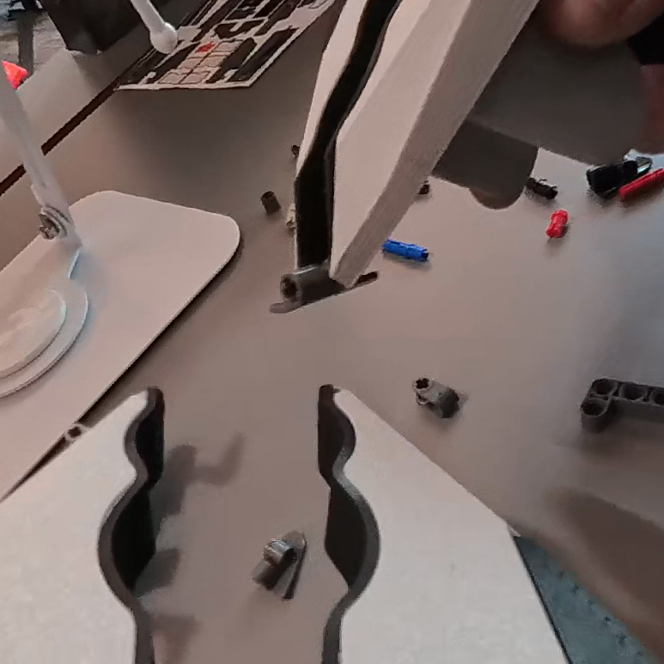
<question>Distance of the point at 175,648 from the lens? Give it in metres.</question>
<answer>0.205 meters</answer>
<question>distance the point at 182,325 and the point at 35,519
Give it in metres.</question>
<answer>0.241 meters</answer>
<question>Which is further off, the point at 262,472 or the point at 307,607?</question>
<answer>The point at 262,472</answer>
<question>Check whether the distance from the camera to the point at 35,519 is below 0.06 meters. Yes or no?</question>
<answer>No</answer>
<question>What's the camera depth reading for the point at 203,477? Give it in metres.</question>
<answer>0.254 meters</answer>
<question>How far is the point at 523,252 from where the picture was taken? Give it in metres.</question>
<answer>0.284 meters</answer>
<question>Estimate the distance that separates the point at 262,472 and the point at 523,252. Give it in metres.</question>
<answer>0.129 meters</answer>
